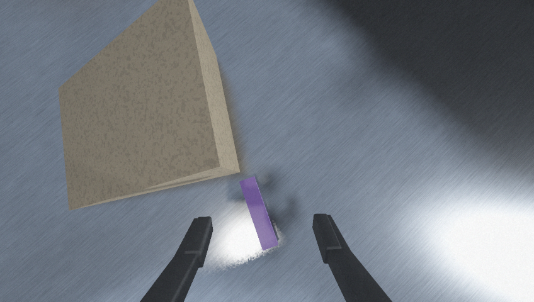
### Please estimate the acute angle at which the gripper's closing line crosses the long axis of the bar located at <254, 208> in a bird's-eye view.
71°

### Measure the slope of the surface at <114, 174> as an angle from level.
27°

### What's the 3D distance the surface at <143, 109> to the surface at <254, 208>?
5.4 in

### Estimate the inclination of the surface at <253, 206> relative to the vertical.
90°

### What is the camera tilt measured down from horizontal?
82°

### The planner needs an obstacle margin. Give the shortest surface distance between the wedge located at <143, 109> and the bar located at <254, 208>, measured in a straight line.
0.4 in

